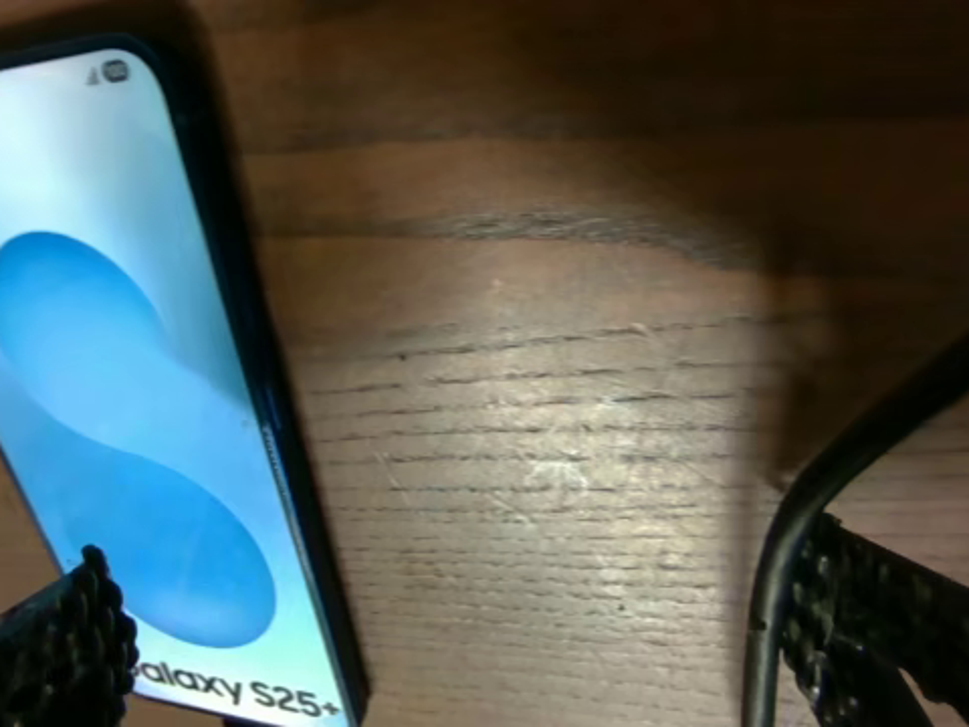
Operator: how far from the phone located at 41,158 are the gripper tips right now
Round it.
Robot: 4 in
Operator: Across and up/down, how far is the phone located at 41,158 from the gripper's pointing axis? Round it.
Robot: left: 2 in, then up: 2 in
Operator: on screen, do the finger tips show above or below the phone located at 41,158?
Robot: below
